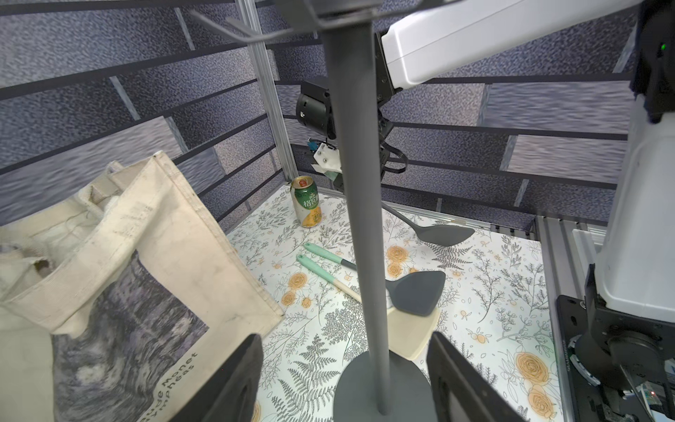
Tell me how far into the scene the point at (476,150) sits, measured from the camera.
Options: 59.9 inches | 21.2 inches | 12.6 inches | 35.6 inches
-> 21.2 inches
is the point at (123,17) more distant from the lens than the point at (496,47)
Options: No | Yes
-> Yes
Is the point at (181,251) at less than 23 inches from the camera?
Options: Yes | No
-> Yes
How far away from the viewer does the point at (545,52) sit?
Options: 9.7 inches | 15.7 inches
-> 15.7 inches
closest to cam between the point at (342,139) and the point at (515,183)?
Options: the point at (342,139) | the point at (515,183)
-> the point at (342,139)
